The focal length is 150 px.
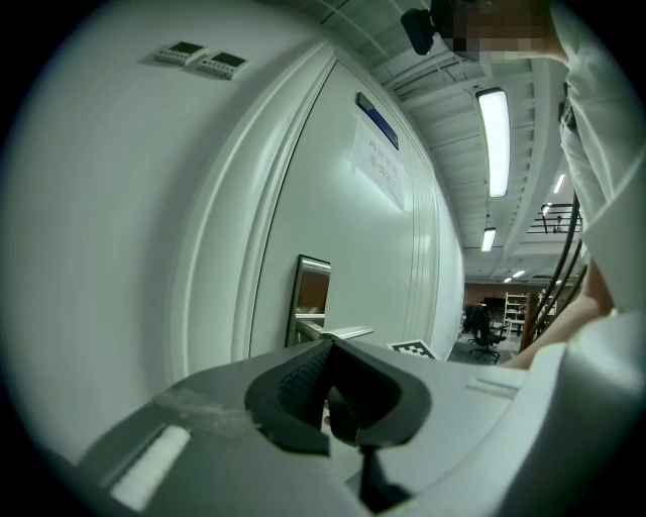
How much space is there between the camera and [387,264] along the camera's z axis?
1.452 ft

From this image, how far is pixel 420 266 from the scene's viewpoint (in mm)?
630

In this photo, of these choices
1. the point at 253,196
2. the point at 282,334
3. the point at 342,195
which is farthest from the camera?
the point at 342,195

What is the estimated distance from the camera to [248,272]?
0.658ft

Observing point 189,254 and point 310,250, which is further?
point 310,250

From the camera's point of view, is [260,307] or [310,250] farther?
[310,250]

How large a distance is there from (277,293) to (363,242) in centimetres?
24.2

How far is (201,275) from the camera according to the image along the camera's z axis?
0.149 metres

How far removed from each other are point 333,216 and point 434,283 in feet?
2.668

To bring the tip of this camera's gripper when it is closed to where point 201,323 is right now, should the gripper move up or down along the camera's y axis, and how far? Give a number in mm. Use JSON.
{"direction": "down", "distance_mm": 23}

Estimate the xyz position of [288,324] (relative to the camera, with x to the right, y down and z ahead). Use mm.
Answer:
(-62, 108, 241)

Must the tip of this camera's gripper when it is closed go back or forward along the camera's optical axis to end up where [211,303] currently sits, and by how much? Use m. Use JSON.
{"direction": "forward", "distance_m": 0.048}

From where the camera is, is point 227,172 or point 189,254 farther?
point 227,172

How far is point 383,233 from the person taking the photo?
43.2 centimetres

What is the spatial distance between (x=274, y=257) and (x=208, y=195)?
0.126 metres

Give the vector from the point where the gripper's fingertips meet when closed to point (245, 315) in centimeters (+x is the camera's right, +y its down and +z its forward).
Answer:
(-12.1, 2.5, 8.6)

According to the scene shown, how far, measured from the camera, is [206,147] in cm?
14.8

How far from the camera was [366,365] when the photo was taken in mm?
62

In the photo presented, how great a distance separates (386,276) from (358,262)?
0.135m

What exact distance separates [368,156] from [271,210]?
1.227ft

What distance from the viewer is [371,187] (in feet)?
1.330

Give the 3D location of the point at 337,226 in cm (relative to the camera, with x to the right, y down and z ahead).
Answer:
(2.6, -7.2, 31.8)

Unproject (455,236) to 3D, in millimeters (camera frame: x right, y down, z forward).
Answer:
(1759, -323, 1679)

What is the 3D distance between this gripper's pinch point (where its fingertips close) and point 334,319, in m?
0.212

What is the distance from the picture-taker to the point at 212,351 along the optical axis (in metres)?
0.154

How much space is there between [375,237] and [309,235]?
0.216m

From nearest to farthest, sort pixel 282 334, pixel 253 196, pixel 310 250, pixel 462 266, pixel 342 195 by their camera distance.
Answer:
pixel 253 196, pixel 282 334, pixel 310 250, pixel 342 195, pixel 462 266
